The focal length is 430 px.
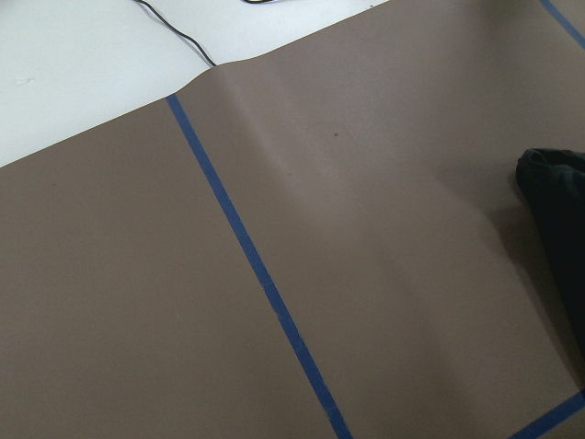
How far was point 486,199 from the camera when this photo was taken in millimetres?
374

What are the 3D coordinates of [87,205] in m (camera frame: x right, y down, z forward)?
(-0.181, -0.012, 0.379)

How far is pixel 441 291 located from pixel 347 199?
110 mm

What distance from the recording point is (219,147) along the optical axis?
397 millimetres

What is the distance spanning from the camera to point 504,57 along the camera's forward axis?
0.43 metres

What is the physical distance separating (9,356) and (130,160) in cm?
18.7

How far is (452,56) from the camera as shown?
0.43 m

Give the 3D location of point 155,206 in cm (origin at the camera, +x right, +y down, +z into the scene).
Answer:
(-12.0, -1.1, 37.8)

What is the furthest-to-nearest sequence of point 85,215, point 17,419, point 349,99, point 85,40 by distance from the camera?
point 85,40
point 349,99
point 85,215
point 17,419

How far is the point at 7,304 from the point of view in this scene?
0.35 metres

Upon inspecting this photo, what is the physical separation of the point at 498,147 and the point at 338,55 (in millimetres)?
179

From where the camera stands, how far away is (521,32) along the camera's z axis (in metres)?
0.44

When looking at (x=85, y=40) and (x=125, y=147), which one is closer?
(x=125, y=147)

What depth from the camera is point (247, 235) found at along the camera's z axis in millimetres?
367

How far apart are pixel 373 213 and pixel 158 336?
0.20 metres

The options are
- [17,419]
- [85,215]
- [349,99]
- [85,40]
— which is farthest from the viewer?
[85,40]

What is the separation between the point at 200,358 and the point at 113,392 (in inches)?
2.73

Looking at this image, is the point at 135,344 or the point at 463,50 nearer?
the point at 135,344

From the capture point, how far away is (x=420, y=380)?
1.059 feet

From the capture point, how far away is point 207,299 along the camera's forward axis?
34.8cm

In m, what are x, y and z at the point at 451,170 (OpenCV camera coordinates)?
(0.143, -0.044, 0.385)

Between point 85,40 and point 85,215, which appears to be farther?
point 85,40

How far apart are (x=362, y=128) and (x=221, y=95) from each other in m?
0.14
